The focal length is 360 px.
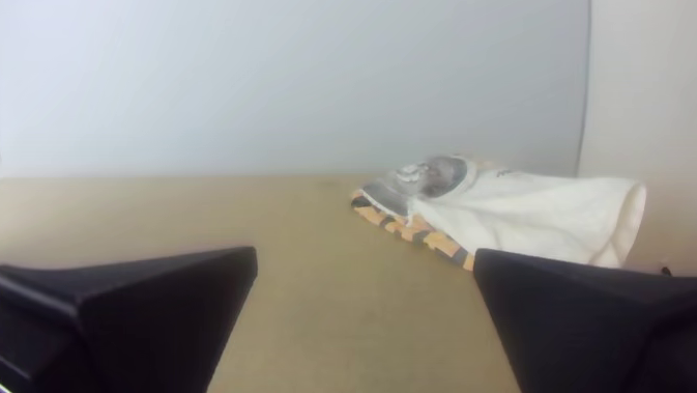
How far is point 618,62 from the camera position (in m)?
0.577

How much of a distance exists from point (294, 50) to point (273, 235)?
1.406 feet

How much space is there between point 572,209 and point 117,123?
934mm

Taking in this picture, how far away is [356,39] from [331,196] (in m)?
0.350

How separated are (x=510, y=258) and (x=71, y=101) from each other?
1.049 metres

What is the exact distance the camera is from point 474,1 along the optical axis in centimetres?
61.0

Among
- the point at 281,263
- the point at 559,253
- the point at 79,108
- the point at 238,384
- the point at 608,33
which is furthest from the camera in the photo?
the point at 79,108

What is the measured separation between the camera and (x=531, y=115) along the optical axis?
0.708 metres

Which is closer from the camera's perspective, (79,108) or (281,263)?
(281,263)

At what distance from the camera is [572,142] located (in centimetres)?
73.5

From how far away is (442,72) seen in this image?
67.6cm

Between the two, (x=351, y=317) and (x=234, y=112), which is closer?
(x=351, y=317)

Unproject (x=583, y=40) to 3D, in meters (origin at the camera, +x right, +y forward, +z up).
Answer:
(0.539, 0.628, 0.348)

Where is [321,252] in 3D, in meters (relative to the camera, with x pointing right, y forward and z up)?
(-0.028, 0.369, -0.059)

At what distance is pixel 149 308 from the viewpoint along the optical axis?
0.060 m

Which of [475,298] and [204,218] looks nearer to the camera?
[475,298]

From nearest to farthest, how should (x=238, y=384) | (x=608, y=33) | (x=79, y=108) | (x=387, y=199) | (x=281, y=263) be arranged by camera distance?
1. (x=238, y=384)
2. (x=281, y=263)
3. (x=387, y=199)
4. (x=608, y=33)
5. (x=79, y=108)

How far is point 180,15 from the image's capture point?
25.00 inches

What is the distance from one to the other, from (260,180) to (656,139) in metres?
0.830

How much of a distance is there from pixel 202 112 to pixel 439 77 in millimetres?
517

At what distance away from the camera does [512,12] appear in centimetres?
61.5

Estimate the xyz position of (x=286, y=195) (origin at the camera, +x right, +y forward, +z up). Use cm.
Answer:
(-8.8, 50.3, 0.1)

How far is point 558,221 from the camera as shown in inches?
11.25
